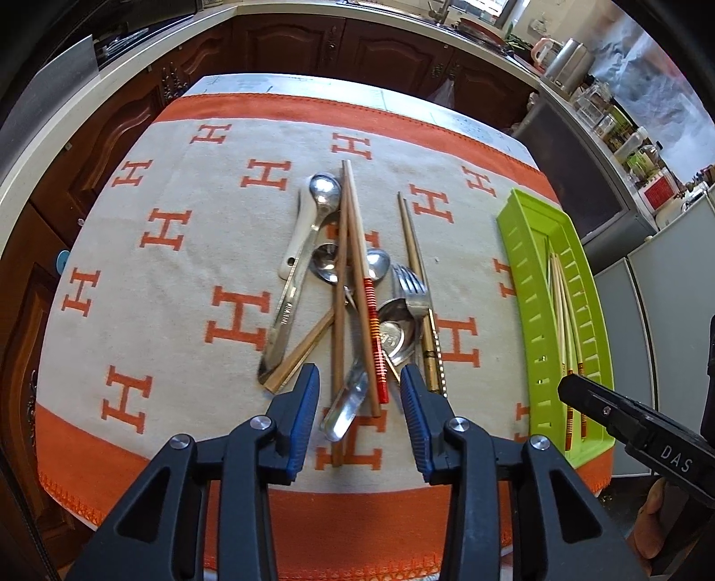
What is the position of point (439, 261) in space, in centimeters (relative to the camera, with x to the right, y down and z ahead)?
(7.8, -3.9, 24.6)

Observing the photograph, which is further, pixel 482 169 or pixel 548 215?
pixel 482 169

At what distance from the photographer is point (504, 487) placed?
0.568 ft

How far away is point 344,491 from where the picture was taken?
157 millimetres

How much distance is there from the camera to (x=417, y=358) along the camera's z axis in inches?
7.90

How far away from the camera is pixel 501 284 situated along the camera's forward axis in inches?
10.07

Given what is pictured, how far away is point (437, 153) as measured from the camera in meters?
0.317

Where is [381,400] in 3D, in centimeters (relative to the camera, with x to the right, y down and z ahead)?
(1.6, 6.2, 16.7)

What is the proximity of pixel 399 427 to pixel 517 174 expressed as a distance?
42.0 centimetres

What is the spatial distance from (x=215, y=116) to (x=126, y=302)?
26.5cm

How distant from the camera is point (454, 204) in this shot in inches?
11.16

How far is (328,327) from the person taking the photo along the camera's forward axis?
199mm

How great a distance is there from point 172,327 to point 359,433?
0.157 meters

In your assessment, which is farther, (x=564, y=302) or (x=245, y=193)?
(x=564, y=302)

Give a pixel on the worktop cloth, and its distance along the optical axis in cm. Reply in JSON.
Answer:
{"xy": [179, 268], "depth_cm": 18.9}

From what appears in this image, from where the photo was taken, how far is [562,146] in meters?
0.587

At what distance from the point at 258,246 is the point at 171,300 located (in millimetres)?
83

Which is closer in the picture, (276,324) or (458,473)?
(458,473)
